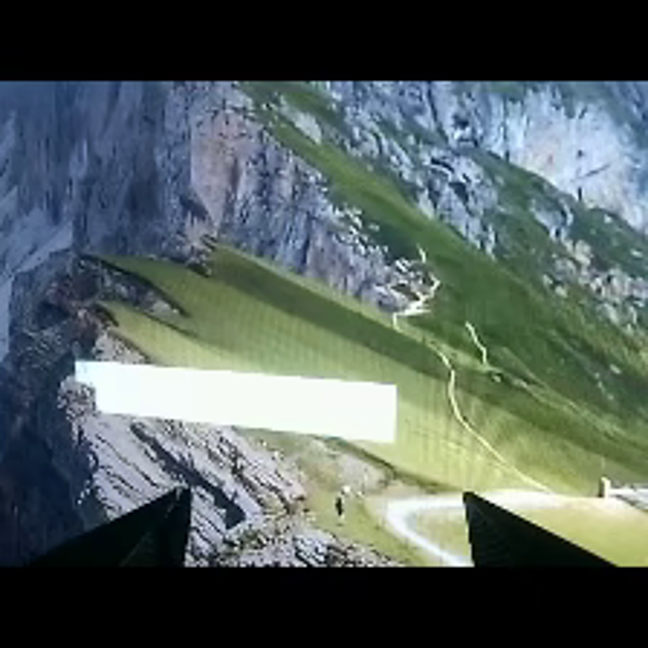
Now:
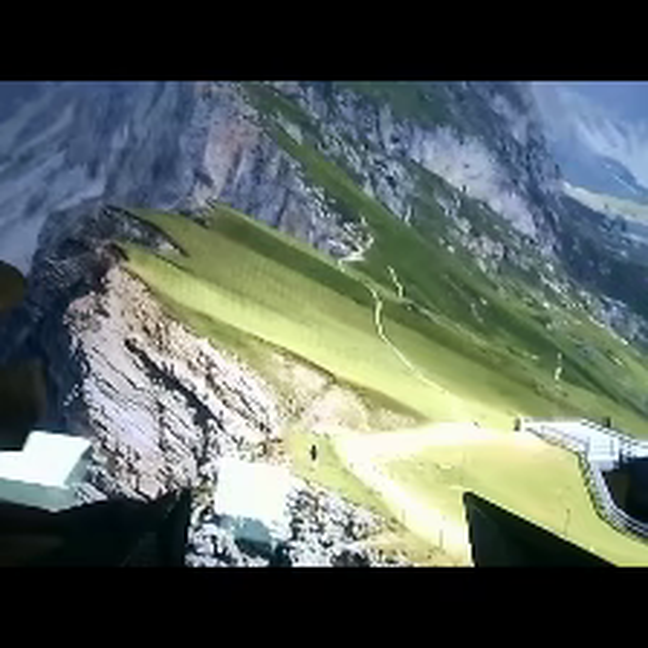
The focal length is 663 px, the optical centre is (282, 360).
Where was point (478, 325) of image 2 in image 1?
[607, 404]
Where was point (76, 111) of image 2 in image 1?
[18, 130]
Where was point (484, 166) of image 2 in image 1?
[611, 152]
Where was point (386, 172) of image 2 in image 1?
[451, 175]
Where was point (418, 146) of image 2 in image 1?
[498, 128]
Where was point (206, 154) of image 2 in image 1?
[193, 173]
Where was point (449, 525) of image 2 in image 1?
out of view
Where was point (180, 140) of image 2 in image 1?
[156, 155]
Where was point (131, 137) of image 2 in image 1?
[93, 158]
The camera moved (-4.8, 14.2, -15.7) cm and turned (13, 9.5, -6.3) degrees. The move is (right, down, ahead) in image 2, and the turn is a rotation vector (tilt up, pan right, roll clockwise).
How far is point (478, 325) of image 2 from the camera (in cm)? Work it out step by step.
Match in image 1: (607, 404)
Lens distortion: small
Without the rotation = (607, 404) rotated by (-13, -9.5, 6.3) degrees = (476, 582)
Shift in y = 582 − 325 = 257 px
Pixels from centre = 582 − 360 = 222 px
Depth = (focal length × move down − pixels from centre × move ahead) ÷ shift = (663 × 14.2 − 222 × (-15.7)) ÷ 257 = (9414.6 − (-3485.4)) ÷ 257 = 12900 ÷ 257 = 50.2 cm
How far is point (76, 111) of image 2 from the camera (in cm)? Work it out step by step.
Match in image 1: (18, 130)
Lens distortion: small
Without the rotation = (18, 130) rotated by (-13, -9.5, 6.3) degrees = (-79, 244)
Shift in x = -79 − 76 = -155 px
Pixels from centre = -79 − 282 = -361 px
Depth = (focal length × move right − pixels from centre × move ahead) ÷ shift = (663 × (-4.8) − (-361) × (-15.7)) ÷ (-155) = (-3182.4 − 5667.7) ÷ (-155) = -8850.1 ÷ (-155) = 57.1 cm
